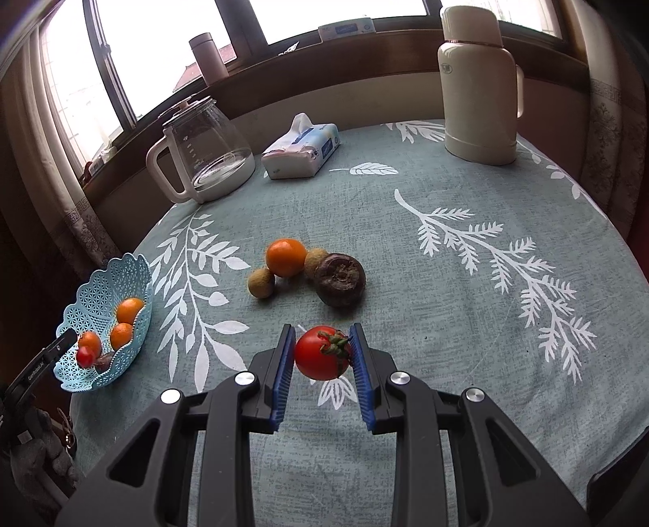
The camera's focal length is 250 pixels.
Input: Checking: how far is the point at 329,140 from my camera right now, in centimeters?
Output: 39.5 cm
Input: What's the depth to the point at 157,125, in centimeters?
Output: 52.5 cm
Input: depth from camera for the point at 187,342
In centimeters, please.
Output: 22.1 cm
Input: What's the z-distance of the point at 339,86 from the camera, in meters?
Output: 0.467 m
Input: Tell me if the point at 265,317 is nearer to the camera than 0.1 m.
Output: No
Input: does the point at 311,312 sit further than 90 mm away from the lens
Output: Yes
